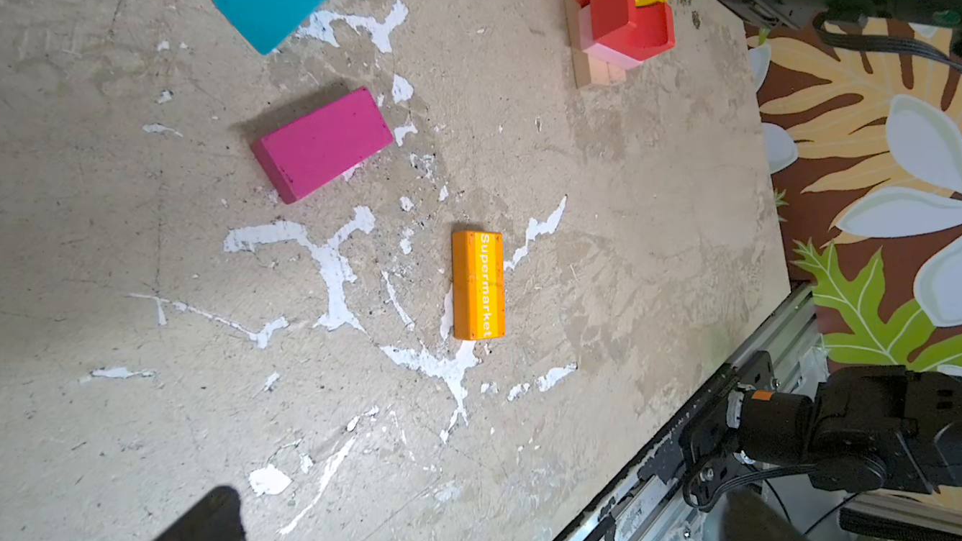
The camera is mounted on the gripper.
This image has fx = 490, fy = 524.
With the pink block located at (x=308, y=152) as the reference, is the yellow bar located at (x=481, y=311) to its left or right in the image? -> right
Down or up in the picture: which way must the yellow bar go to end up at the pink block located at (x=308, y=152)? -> up
